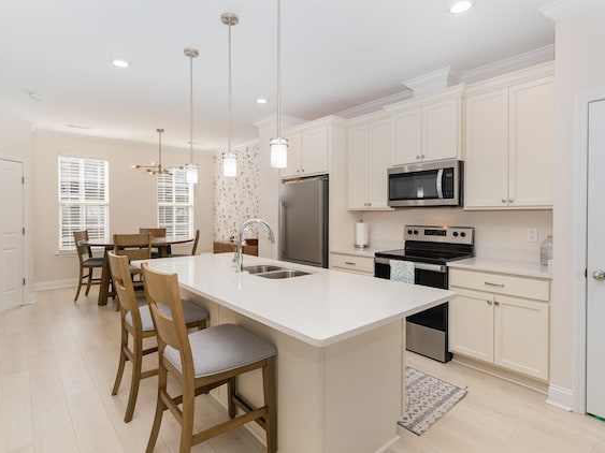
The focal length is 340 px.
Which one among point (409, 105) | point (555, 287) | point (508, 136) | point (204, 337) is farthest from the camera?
point (409, 105)

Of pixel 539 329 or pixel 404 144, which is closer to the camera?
pixel 539 329

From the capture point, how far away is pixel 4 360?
9.63ft

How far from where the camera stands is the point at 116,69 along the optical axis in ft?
10.3

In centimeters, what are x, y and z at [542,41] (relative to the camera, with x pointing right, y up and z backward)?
(188, 145, -262)

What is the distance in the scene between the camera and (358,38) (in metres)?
2.59

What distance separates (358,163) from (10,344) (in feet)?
13.2

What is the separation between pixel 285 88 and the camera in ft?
11.9

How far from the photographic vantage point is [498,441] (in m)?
1.86

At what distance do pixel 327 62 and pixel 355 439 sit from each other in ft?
9.41

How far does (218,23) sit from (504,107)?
90.1 inches

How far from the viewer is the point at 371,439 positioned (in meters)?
1.71

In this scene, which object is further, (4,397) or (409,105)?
(409,105)

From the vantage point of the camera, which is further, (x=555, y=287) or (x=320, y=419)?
(x=555, y=287)

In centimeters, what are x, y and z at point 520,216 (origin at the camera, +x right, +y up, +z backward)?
(188, 9, -288)

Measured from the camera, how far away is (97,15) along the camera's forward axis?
2.31 metres

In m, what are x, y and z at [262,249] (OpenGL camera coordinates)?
(-0.58, -0.33, -4.87)

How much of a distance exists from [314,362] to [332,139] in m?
2.89

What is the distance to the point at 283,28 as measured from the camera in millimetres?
2465

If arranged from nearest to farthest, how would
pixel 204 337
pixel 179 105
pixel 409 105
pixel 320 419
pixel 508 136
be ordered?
1. pixel 320 419
2. pixel 204 337
3. pixel 508 136
4. pixel 409 105
5. pixel 179 105

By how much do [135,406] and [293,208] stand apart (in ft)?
8.72

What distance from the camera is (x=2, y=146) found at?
4.39 metres

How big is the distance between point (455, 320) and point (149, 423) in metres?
2.36
